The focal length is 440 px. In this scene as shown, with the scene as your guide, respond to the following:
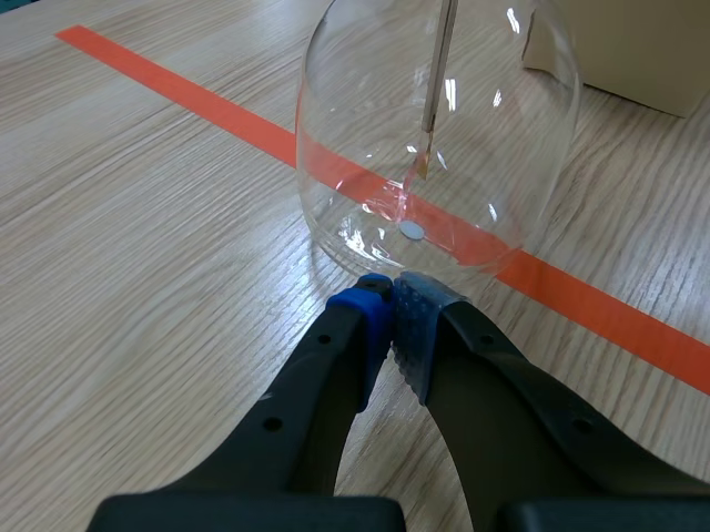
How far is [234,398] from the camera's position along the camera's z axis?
145 mm

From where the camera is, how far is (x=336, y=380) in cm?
10.3

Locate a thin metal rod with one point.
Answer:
[440, 65]

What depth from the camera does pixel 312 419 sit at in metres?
0.09

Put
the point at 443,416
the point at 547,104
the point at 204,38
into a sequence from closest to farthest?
the point at 443,416, the point at 547,104, the point at 204,38

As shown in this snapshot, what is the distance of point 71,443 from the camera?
13.6 cm

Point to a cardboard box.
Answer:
(632, 50)

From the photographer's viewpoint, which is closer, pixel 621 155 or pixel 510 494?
pixel 510 494

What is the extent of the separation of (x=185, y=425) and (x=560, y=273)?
151 mm

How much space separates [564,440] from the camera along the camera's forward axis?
79mm

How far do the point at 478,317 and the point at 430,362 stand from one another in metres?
0.02

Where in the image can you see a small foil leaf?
[421,166]

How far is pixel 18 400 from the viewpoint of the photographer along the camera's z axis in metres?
0.14

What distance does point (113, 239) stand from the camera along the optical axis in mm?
186

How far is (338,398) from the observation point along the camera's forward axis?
0.11 meters

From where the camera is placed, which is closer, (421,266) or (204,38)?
(421,266)

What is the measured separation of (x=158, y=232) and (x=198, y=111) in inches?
3.51

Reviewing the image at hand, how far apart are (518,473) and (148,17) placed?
1.203 feet

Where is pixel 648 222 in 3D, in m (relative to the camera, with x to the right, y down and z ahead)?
(0.130, -0.024, 0.194)

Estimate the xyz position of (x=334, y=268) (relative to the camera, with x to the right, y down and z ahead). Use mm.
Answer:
(-10, -3, 189)
